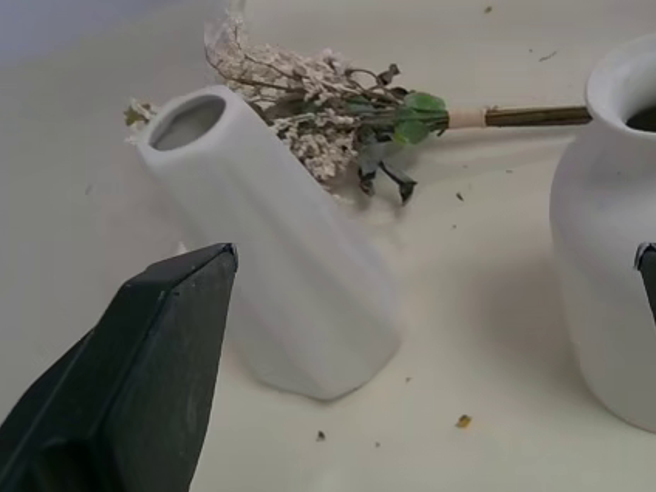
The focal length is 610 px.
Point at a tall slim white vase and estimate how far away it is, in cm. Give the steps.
Position in the image: (313, 324)
Opposite edges: (164, 108), (365, 381)
Span in the image = √((365 - 164)² + (381 - 108)²) = 339 px
Actual span ≈ 14.3 cm
Distance from the camera = focal length · actual span / span in the image = 610 · 14.3 / 339 = 25.7 cm
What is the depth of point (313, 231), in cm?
24.1
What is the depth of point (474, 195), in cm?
33.0
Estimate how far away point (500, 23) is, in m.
0.43
